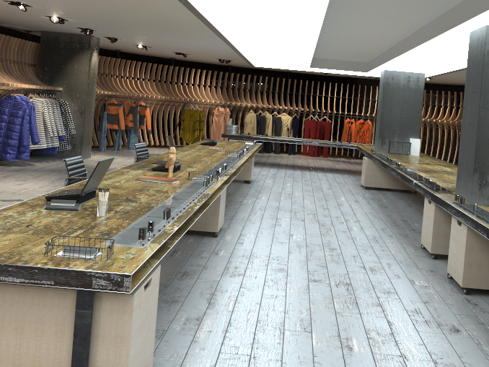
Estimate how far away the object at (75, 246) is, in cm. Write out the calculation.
Opposite edges: (45, 247), (113, 247)
True size ≈ 33.1 cm
Apparent size = 113 - 45 = 68 px
Focal length ≈ 640 px
Depth = focal length * true size / apparent size = 640 * 33.1 / 68 = 311.5 cm
